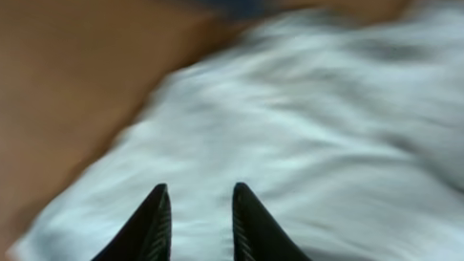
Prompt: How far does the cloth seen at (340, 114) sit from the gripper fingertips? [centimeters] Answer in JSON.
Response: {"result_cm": 24.3}

